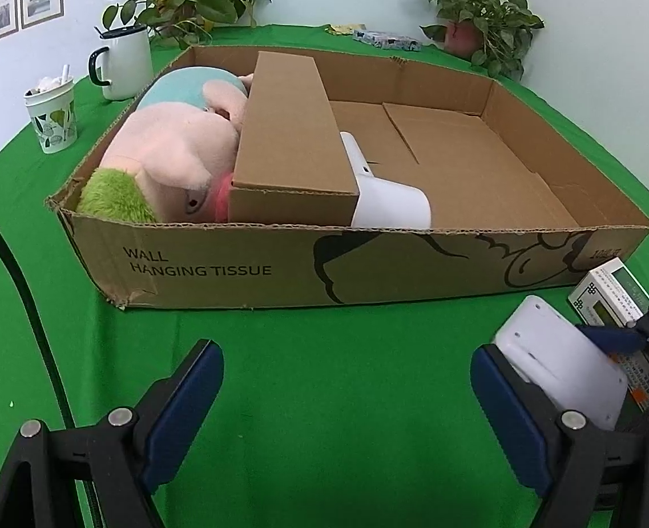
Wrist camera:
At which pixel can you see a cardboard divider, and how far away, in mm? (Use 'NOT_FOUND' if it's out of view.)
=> x=292, y=138, 190 millimeters
